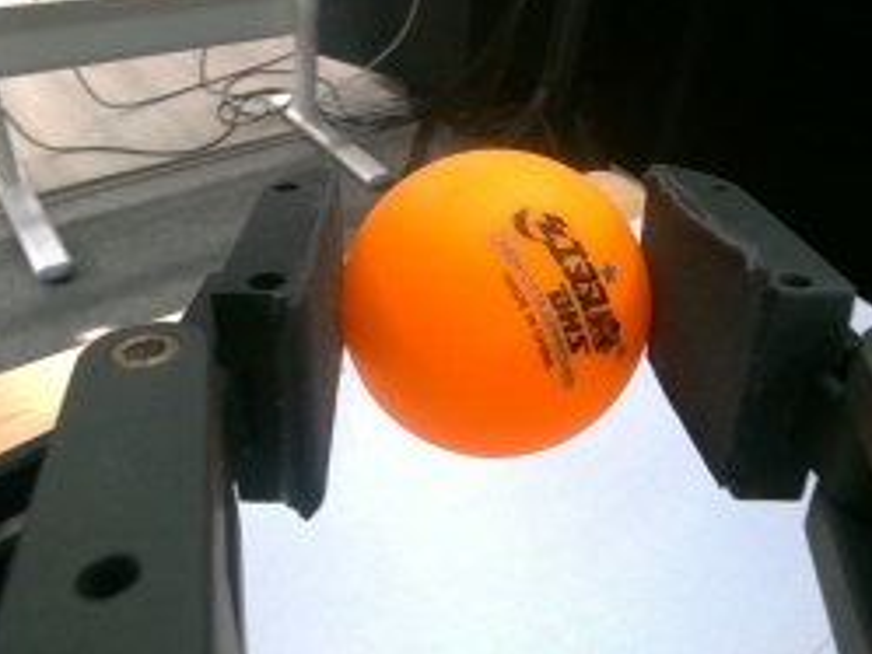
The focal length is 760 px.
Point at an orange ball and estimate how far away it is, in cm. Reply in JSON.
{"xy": [492, 271], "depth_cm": 9.9}
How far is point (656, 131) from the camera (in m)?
1.656
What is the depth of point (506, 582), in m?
0.371
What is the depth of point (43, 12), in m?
1.510
